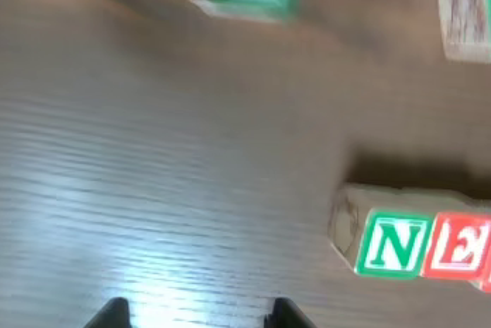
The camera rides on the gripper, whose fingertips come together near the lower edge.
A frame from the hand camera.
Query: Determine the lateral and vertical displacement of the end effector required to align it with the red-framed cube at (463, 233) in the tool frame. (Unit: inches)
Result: 4.6 inches to the right, 1.7 inches down
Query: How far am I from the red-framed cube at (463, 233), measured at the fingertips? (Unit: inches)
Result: approximately 6.1 inches
